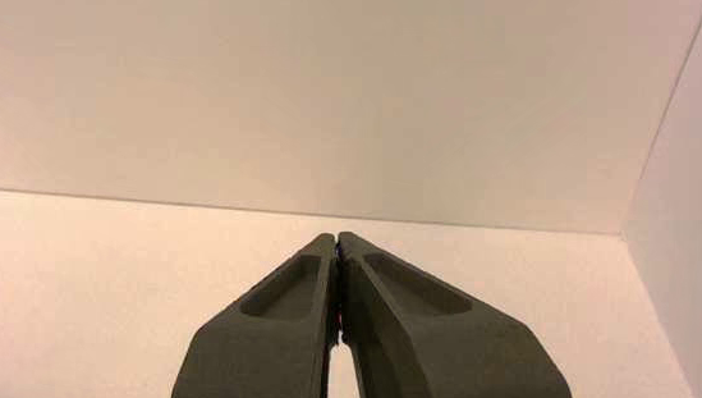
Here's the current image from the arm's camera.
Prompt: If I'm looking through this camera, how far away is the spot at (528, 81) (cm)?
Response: 53.1

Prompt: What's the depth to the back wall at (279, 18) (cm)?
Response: 50.0

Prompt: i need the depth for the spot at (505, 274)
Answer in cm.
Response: 58.4

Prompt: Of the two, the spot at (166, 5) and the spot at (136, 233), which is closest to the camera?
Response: spot at (166, 5)

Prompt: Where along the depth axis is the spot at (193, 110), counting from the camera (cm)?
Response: 56.8

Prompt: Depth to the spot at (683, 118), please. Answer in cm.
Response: 52.7

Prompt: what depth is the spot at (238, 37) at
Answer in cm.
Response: 51.4

